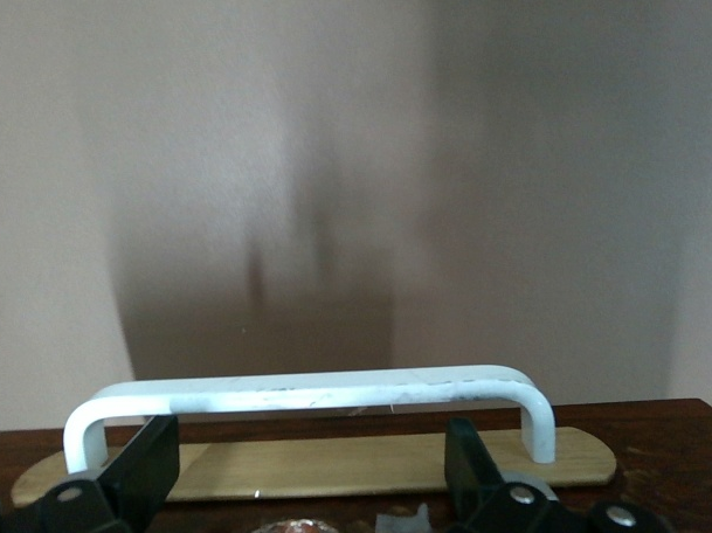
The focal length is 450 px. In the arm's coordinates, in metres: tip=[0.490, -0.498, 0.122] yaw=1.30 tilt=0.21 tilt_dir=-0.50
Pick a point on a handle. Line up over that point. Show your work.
Handle: at (422, 386)
Where the gripper would land: (335, 296)
Offset right in the picture ≈ 0.036 m
Offset up in the picture ≈ 0.026 m (as if seen from straight overhead; perspective puts the point's pixel below the landing spot)
Picture right, in the arm's axes = (cos(yaw), sin(yaw)) = (cos(1.30), sin(1.30)) = (0.267, 0.964)
Picture up, in the arm's axes = (-sin(yaw), cos(yaw)) = (-0.964, 0.267)
Move = offset right × picture right + offset up × picture up = 0.036 × (0.267, 0.964) + 0.026 × (-0.964, 0.267) = (-0.015, 0.042) m
New position = tip + move = (0.490, -0.498) + (-0.015, 0.042) = (0.475, -0.456) m
Distance to move = √((-0.015)² + 0.042²) = 0.045 m
Lined up to begin with (within 0.02 m)? 0.045 ≥ 0.02, so no
